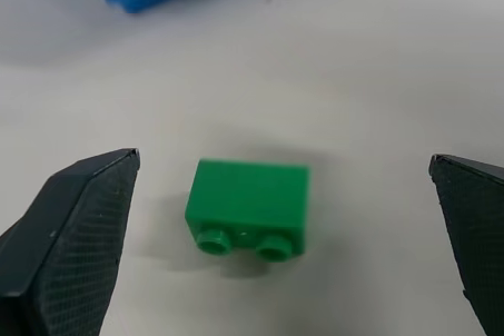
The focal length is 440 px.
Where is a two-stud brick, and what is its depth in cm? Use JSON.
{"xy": [248, 206], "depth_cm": 10.9}
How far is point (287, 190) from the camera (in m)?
0.111
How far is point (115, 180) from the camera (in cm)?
8.4
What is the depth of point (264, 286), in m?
0.112
